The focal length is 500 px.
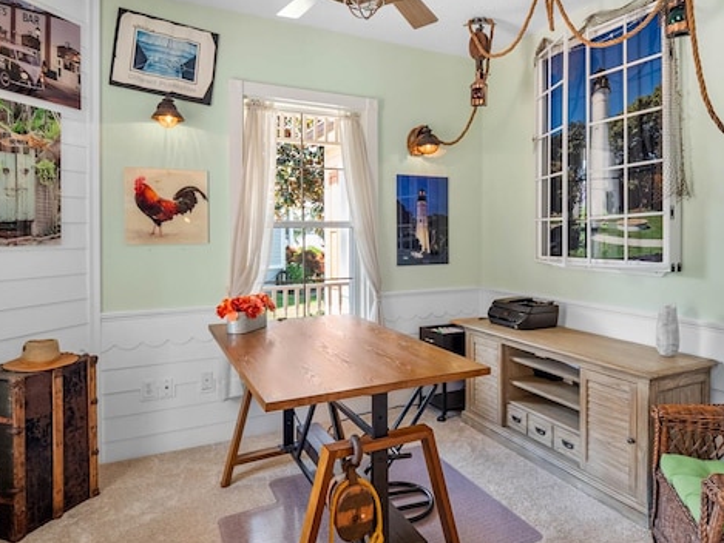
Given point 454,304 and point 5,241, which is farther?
point 454,304

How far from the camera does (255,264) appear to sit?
12.2ft

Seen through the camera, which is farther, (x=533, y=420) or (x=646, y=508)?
(x=533, y=420)

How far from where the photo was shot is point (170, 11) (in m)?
3.40

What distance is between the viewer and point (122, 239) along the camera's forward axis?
11.2 feet

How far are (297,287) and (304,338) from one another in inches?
52.7

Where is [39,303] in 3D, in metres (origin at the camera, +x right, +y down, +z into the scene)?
(-1.85, 0.17, 3.09)

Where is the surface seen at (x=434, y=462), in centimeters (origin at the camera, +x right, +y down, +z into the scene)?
(31, 79, 209)

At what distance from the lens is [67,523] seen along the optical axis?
108 inches

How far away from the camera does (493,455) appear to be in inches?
129

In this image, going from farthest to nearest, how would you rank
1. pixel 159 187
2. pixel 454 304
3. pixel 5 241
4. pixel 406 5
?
pixel 454 304
pixel 159 187
pixel 5 241
pixel 406 5

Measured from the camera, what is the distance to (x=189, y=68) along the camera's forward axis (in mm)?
3462

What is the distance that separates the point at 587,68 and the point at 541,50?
0.55 m

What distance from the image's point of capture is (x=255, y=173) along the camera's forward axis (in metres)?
3.65

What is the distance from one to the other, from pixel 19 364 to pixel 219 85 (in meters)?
2.10

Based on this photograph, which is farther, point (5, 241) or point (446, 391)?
point (446, 391)

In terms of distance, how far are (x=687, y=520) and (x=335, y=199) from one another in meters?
3.08

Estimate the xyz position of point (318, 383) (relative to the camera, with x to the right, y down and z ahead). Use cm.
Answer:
(-15, 40, 186)

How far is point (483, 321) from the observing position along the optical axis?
3.84m

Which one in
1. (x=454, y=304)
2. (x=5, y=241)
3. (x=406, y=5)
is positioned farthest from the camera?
(x=454, y=304)

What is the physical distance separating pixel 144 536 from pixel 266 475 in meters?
0.73

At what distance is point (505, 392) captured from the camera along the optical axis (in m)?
3.46

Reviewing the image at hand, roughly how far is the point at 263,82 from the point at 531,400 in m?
2.99
